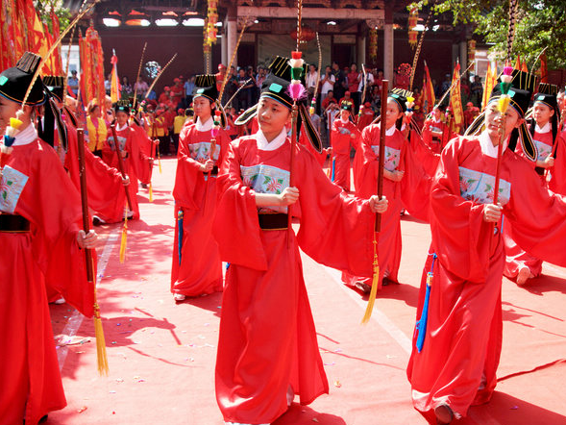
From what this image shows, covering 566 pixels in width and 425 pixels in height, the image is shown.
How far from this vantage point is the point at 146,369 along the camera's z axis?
3.98 m

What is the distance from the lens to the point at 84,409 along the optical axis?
3.40 metres

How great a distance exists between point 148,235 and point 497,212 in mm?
6091

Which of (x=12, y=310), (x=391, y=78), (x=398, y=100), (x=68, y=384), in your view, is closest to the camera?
(x=12, y=310)

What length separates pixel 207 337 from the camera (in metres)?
4.59

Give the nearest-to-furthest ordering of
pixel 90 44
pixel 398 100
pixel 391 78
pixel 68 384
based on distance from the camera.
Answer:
pixel 68 384
pixel 398 100
pixel 90 44
pixel 391 78

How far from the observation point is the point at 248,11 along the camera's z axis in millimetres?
16919

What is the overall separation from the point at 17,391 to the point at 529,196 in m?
3.06

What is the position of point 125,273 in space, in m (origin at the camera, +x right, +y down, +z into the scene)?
(-1.77, 0.68, 6.40)

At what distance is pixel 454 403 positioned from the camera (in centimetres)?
316

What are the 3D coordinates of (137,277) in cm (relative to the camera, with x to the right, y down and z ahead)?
(-159, 71, 627)

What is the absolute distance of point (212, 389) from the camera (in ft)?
12.1

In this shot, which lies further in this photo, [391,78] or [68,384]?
[391,78]

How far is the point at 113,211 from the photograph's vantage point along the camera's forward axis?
4.73 meters

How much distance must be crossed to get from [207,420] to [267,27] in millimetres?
18009

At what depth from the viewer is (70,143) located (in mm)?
5028

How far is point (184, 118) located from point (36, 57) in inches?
650

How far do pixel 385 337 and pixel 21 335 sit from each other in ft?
9.03

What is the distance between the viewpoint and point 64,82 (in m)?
5.99

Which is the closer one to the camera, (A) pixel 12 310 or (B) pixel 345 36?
(A) pixel 12 310

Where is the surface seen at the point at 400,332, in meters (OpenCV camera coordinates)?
(0.94, 0.96, 4.71)

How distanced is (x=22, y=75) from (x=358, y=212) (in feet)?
6.30

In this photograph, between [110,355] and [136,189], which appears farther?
[136,189]
